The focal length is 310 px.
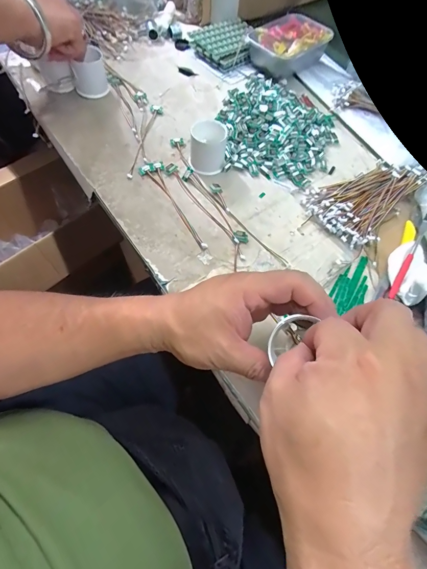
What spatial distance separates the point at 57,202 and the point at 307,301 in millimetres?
1048

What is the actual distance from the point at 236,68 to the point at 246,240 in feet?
1.207

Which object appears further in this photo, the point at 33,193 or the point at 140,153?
the point at 33,193

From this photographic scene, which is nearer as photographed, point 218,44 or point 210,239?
point 210,239

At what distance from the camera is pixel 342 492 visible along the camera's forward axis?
13.4 cm

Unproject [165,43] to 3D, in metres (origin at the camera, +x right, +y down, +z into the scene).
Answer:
(-0.093, -0.467, 0.596)

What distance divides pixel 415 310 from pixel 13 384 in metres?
0.432

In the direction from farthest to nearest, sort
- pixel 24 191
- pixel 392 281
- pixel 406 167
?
pixel 24 191 → pixel 406 167 → pixel 392 281

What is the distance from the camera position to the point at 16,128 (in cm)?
127.5

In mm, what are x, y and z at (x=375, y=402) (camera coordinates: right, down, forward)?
(73, 53, 140)

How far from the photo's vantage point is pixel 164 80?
1.789ft

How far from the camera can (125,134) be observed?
18.68 inches

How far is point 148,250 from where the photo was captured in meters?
0.389

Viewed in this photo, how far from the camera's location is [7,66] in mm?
529

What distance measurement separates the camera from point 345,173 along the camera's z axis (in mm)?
472

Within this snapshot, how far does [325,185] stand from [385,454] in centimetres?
40.1

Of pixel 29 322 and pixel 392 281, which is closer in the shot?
pixel 29 322

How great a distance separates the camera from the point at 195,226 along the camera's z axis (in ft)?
1.346

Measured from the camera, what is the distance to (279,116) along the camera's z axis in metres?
0.485

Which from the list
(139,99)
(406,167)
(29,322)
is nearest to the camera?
(29,322)

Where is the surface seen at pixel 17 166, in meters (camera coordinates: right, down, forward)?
(-0.606, -0.366, 0.953)

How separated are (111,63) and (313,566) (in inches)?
28.12

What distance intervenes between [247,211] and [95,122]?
0.952ft
